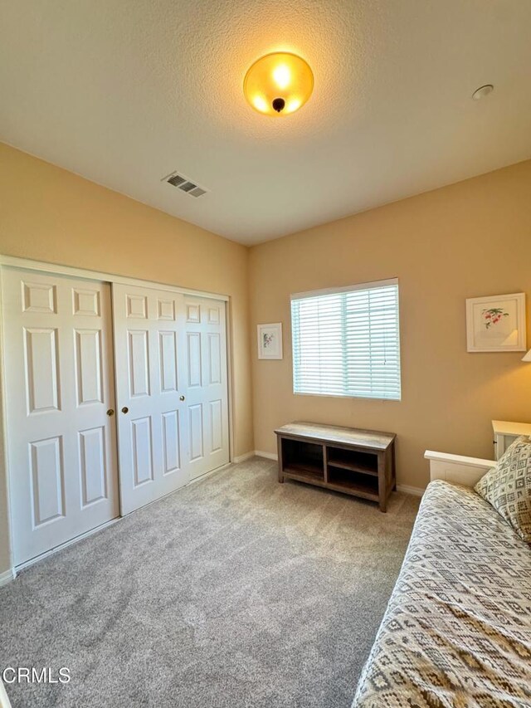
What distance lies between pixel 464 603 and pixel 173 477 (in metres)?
2.56

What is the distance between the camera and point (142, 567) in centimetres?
188

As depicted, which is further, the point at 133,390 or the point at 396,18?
the point at 133,390

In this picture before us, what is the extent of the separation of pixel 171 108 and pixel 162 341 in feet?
6.06

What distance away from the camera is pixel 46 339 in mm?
2055

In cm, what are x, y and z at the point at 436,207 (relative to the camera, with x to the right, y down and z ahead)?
(154, -132, 253)

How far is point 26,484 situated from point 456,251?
3.82 meters

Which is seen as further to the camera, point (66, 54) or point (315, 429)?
point (315, 429)

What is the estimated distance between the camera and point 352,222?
9.76ft

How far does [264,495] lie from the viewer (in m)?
2.78

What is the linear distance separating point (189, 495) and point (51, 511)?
114 cm

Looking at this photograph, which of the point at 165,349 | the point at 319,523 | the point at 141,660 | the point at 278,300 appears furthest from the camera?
the point at 278,300

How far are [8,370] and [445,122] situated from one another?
325 cm

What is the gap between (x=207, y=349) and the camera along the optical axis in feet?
10.9

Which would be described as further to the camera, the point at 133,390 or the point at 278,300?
the point at 278,300

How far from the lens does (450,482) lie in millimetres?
1916

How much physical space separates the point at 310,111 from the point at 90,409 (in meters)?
2.61

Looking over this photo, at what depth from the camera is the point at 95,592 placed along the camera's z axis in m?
1.69

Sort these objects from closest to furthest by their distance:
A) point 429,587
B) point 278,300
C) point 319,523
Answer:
point 429,587
point 319,523
point 278,300

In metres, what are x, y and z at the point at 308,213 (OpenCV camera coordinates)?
(0.44, -1.46, 2.92)

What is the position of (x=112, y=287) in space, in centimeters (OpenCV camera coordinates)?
(-132, -57, 242)

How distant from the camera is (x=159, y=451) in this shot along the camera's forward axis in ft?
9.14

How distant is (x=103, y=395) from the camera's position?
2385 mm
